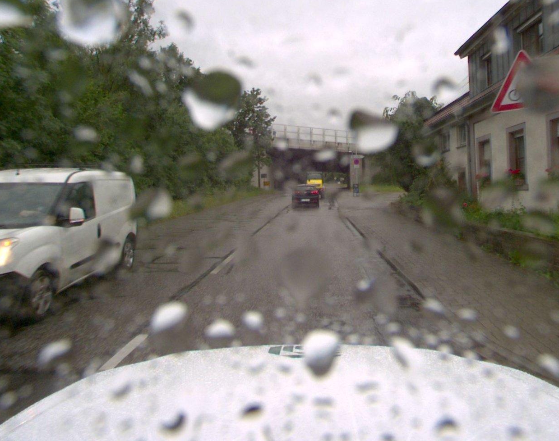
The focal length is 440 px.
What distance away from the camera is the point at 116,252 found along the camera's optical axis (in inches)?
290

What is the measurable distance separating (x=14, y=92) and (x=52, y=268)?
7.13 m

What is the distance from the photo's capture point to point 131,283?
22.2 feet

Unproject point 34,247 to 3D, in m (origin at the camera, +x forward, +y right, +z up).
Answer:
(5.02, -2.71, -0.27)

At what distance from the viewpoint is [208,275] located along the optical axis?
723 centimetres

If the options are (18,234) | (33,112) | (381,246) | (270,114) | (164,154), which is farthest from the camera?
(270,114)

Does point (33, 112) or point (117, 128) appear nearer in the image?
point (33, 112)

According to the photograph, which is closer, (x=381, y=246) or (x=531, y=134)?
(x=381, y=246)

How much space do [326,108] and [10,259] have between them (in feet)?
137

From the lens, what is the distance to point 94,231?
638cm

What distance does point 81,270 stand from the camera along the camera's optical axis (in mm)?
6153

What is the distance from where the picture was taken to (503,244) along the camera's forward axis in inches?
313

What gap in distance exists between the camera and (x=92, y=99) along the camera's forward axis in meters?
18.3

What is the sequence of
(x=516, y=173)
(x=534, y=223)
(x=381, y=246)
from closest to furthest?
(x=534, y=223)
(x=381, y=246)
(x=516, y=173)

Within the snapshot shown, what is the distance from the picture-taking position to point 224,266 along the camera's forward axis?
7960mm

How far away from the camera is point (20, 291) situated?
15.6ft

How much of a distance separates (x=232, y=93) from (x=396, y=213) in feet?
146

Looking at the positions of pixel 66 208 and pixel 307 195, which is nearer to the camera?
pixel 66 208

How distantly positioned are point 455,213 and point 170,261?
7234 millimetres

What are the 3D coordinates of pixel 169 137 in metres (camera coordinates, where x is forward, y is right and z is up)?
(27.89, -7.01, 5.30)

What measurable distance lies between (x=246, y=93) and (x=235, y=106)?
5.44 m

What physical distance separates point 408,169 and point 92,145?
12.7 meters

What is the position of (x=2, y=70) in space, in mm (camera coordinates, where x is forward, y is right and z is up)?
(8514, -5382, 2904)
